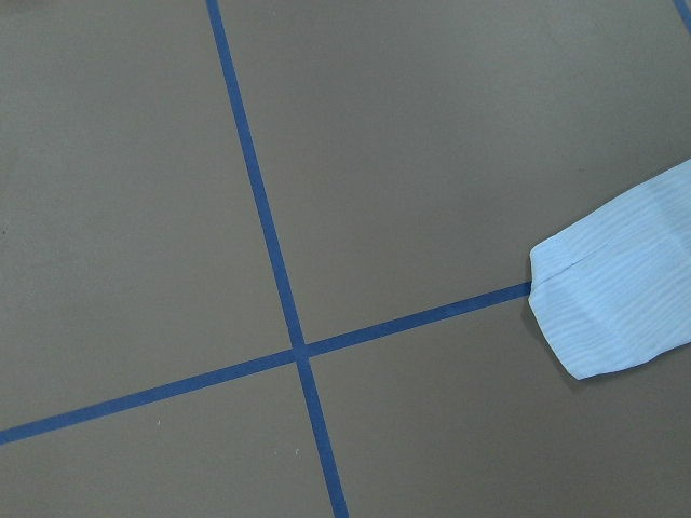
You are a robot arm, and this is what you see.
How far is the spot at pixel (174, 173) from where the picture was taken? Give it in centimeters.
The camera is 41.3 cm from the spot at pixel (174, 173).
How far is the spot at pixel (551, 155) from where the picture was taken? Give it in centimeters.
The camera is 41.0 cm from the spot at pixel (551, 155).
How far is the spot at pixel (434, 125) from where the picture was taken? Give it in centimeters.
The camera is 41.9 cm from the spot at pixel (434, 125).
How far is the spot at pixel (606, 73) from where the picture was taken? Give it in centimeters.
The camera is 42.6 cm from the spot at pixel (606, 73).
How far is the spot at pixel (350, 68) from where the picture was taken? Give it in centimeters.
The camera is 43.2 cm from the spot at pixel (350, 68).
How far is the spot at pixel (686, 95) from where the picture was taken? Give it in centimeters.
The camera is 42.1 cm from the spot at pixel (686, 95).
